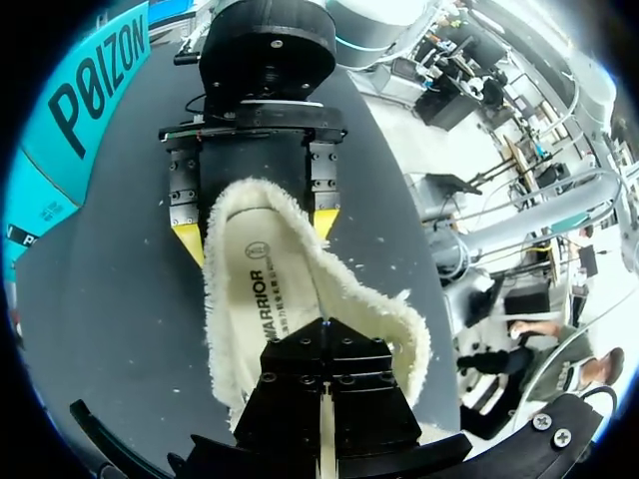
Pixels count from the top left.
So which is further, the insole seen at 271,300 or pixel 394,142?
pixel 394,142
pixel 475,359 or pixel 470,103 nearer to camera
pixel 475,359
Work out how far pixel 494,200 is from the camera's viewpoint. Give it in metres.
1.658
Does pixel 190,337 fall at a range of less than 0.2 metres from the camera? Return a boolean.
True
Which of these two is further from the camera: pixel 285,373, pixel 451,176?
pixel 451,176
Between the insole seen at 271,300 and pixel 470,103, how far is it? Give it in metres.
2.282
